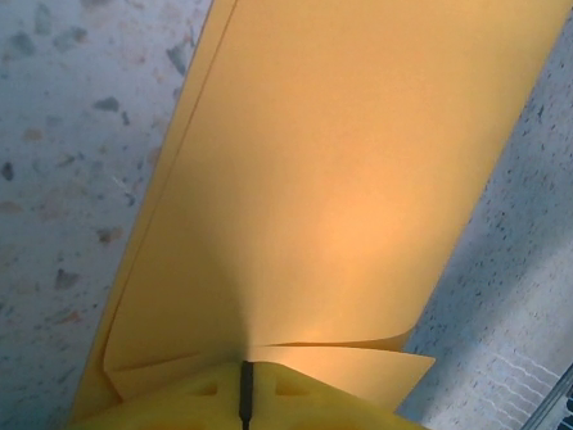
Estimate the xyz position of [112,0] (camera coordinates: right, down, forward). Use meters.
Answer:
(-0.018, -0.022, 0.050)

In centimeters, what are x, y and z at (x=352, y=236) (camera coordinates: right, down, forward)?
(1.3, 0.4, 10.4)

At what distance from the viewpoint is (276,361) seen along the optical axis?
10.2 cm

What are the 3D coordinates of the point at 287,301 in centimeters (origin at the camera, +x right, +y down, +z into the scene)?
(0.0, 1.6, 9.5)

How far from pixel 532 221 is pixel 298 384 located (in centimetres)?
16.0

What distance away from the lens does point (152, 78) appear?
0.186 feet

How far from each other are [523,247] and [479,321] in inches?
1.39

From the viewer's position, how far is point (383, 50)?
8.7 cm

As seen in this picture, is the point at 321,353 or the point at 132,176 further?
the point at 321,353

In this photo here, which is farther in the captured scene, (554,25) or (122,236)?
(554,25)

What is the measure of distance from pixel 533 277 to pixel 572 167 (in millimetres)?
58

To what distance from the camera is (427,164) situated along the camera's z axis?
0.12m

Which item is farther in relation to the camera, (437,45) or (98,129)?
(437,45)

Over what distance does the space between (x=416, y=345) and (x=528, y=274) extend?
0.10 m

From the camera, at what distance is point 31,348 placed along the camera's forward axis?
59 mm

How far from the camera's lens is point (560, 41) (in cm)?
15.0

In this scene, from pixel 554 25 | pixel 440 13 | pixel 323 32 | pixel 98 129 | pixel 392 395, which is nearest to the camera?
pixel 98 129

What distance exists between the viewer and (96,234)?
0.195 ft

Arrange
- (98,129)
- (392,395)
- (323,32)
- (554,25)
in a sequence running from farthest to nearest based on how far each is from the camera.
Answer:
1. (392,395)
2. (554,25)
3. (323,32)
4. (98,129)

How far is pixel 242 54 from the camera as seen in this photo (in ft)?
0.21

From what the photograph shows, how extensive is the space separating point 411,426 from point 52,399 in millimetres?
48

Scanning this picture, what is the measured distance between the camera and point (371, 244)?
111mm
